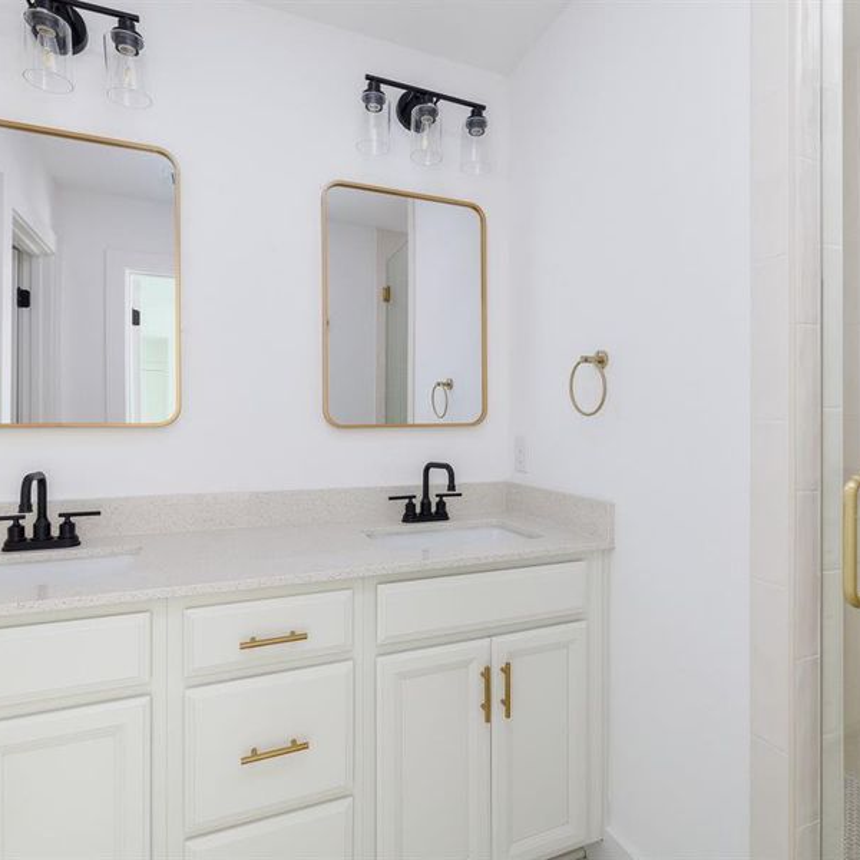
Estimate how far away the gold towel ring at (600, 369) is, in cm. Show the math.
Endpoints: (588, 354), (587, 417)
True size ≈ 18.2 cm
Apparent size = √((588 - 587)² + (417 - 354)²) = 63 px
Focal length ≈ 580 px
Depth = focal length · true size / apparent size = 580 · 18.2 / 63 = 167.6 cm
